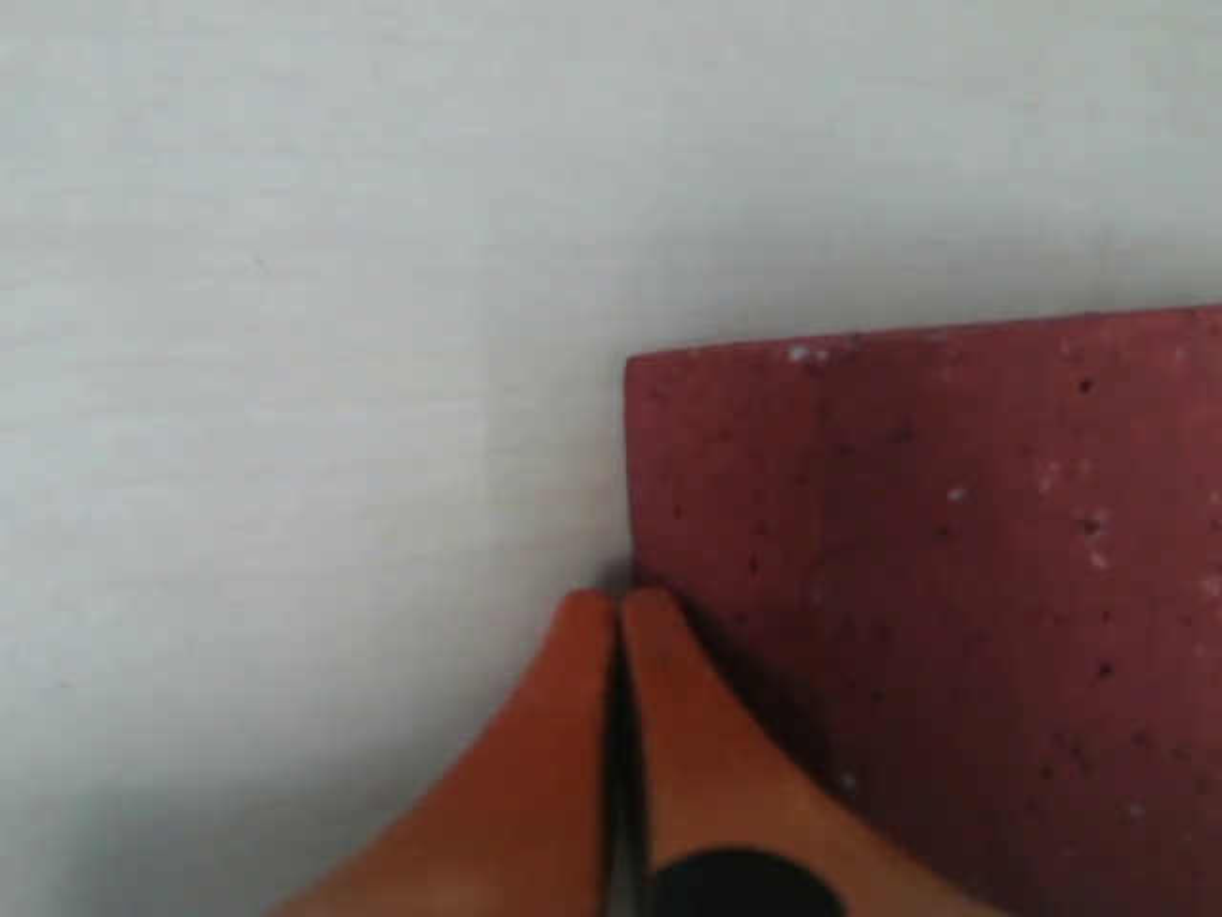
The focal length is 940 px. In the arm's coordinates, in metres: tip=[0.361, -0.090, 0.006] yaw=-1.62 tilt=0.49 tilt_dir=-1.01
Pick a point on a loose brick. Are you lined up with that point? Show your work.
Loose brick: pixel (955, 612)
Going straight down, the gripper lands at: (585, 638)
Offset right in the picture ≈ 0.017 m
Offset up in the picture ≈ 0.015 m
Picture right, in the arm's axes = (cos(yaw), sin(yaw)) = (cos(-1.62), sin(-1.62)) = (-0.049, -0.999)
Picture up, in the arm's axes = (-sin(yaw), cos(yaw)) = (0.999, -0.049)
Move = offset right × picture right + offset up × picture up = 0.017 × (-0.049, -0.999) + 0.015 × (0.999, -0.049) = (0.014, -0.018) m
Goal = tip + move = (0.361, -0.090) + (0.014, -0.018) = (0.375, -0.108) m
Distance to move = √(0.014² + (-0.018)²) = 0.023 m
Lined up (within 0.02 m)? 0.023 ≥ 0.02, so no
